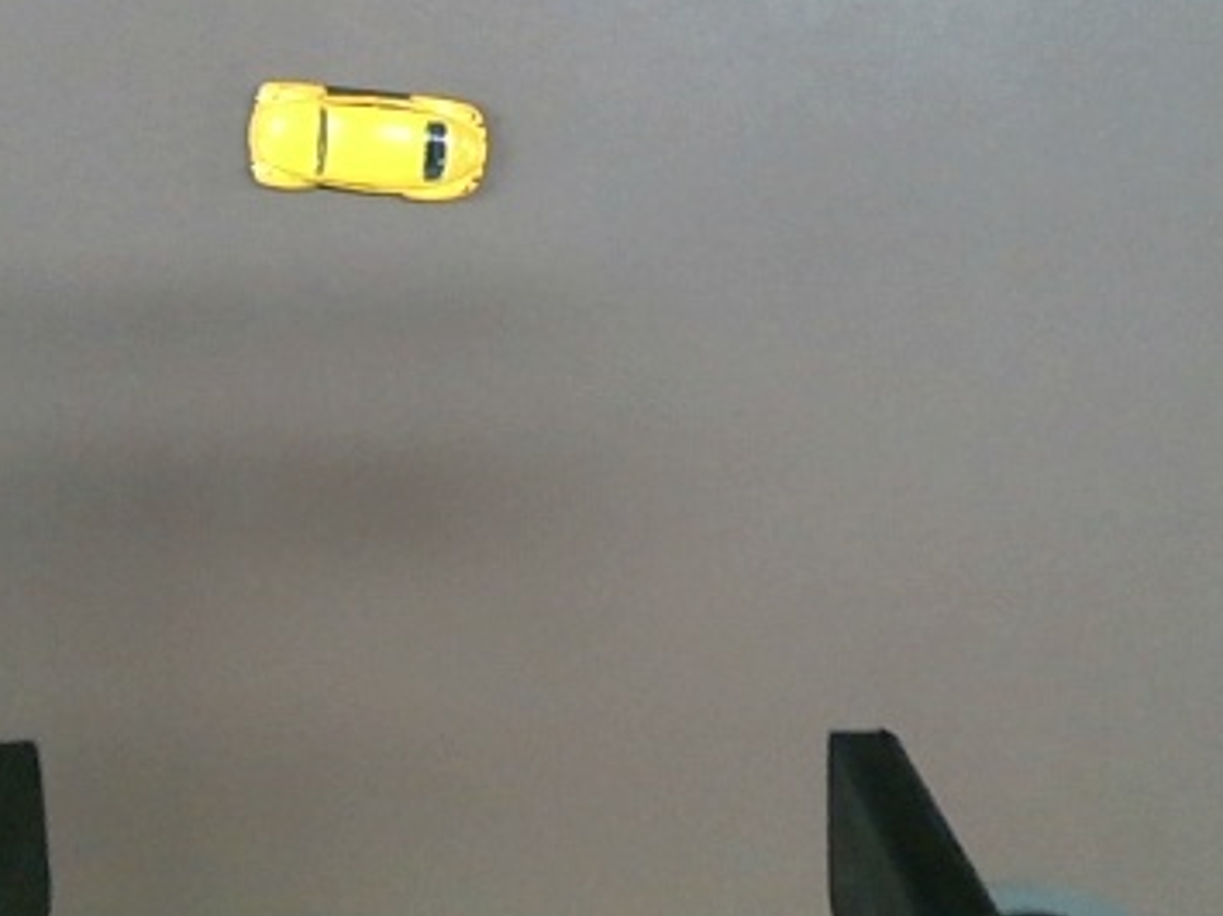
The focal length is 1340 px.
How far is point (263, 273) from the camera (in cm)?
63.2
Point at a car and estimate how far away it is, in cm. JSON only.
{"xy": [373, 142], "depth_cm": 59.1}
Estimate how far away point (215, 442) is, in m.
0.644
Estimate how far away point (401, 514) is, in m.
0.644
